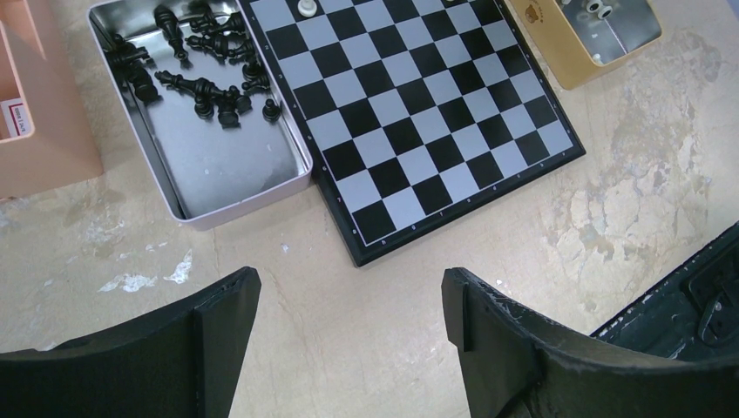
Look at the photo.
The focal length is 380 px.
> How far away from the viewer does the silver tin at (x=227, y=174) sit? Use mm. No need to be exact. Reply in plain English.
The camera is 334 millimetres from the silver tin at (x=227, y=174).
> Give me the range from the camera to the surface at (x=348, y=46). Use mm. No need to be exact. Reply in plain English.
Looks like 367 millimetres.
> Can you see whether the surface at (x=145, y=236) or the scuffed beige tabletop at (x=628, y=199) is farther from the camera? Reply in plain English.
The more distant is the scuffed beige tabletop at (x=628, y=199).
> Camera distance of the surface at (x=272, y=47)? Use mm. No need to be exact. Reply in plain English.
Looks like 351 millimetres.
